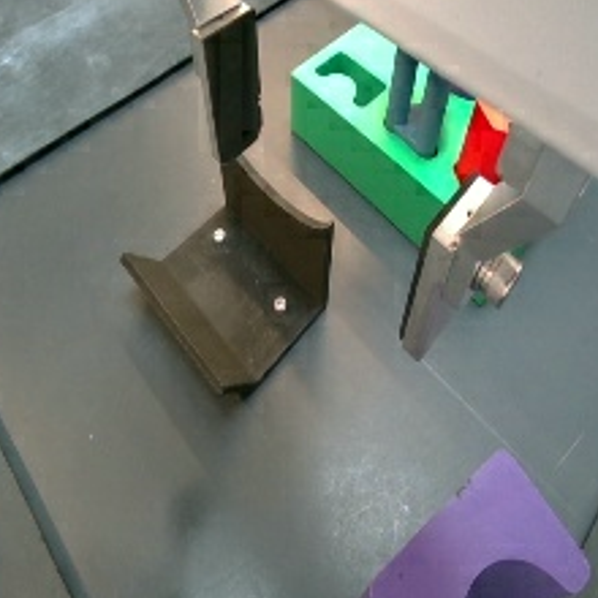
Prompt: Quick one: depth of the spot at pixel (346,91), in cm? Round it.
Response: 39 centimeters

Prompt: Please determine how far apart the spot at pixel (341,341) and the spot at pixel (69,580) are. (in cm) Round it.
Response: 22 centimeters

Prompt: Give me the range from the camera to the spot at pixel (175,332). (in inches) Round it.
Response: 12 inches

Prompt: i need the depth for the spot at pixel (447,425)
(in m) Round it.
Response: 0.30 meters

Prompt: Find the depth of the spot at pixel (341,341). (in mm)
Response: 332 millimeters

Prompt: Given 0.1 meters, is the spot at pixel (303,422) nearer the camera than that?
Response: no

